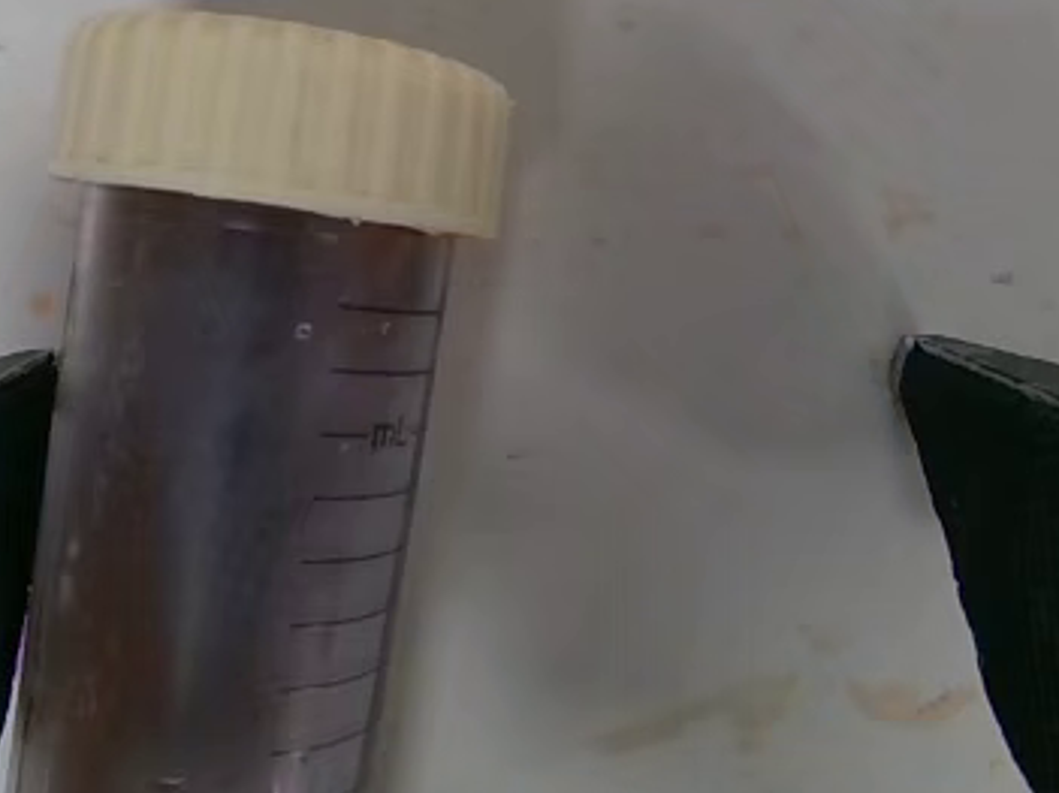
Question: Longest visible extent of the cream cap, in centimeters?
Answer: 3.1 cm

Question: how wide the cream cap is, in centimeters?
Answer: 1.1 cm

Question: What's the camera depth reading for the cream cap, in centimeters?
Answer: 7.6 cm

